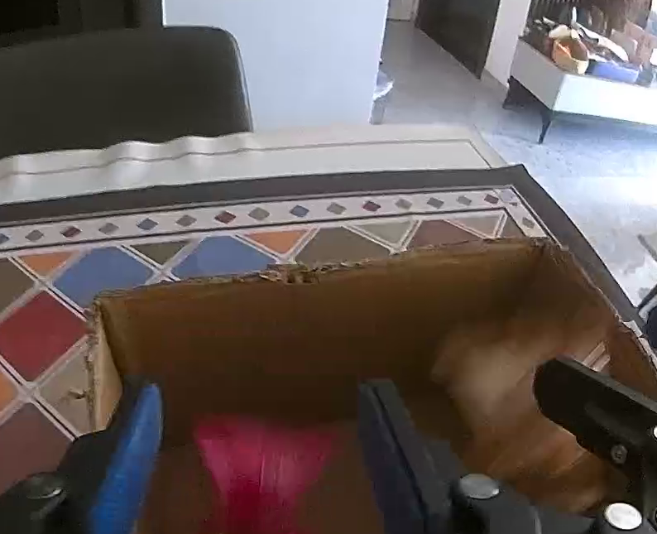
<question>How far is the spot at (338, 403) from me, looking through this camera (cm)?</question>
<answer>30.0</answer>
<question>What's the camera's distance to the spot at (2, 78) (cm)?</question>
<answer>47.1</answer>
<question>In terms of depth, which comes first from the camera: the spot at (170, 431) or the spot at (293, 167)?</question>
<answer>spot at (170, 431)</answer>
